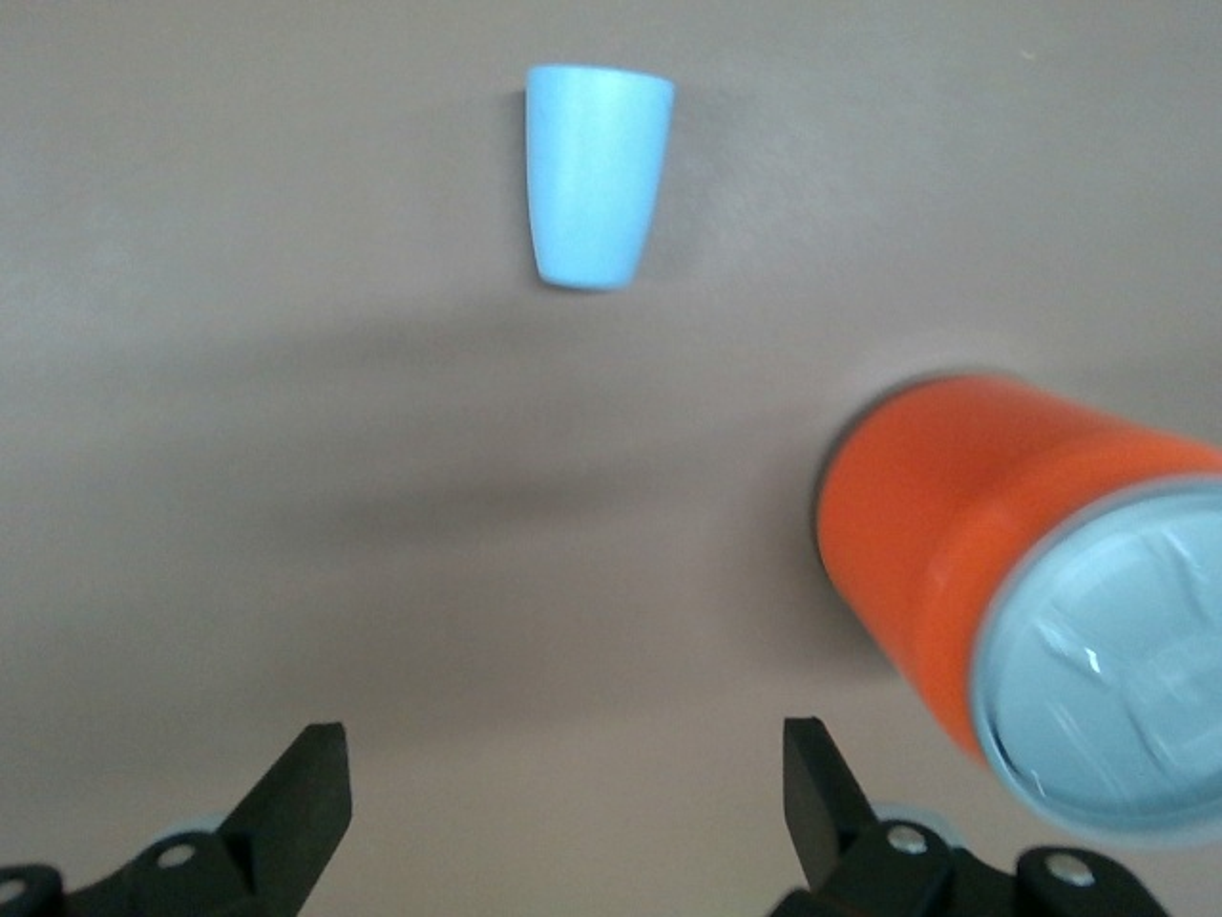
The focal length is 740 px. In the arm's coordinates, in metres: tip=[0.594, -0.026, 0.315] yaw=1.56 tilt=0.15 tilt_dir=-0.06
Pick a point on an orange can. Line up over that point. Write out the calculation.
Orange can: pixel (995, 595)
Spot straight below the gripper: (596, 421)
Error right in the picture ≈ 0.167 m
Error up in the picture ≈ -0.033 m
Picture right, in the arm's axes = (cos(yaw), sin(yaw)) = (cos(1.56), sin(1.56)) = (0.011, 1.000)
Picture up, in the arm's axes = (-sin(yaw), cos(yaw)) = (-1.000, 0.011)
Move = error right · picture right + error up · picture up = 0.167 · (0.011, 1.000) + (-0.033) · (-1.000, 0.011) = (0.035, 0.167) m
New position = tip + move = (0.594, -0.026) + (0.035, 0.167) = (0.629, 0.141) m
Distance to move = √(0.035² + 0.167²) = 0.171 m
Lined up to begin with (within 0.02 m)? 0.171 ≥ 0.02, so no
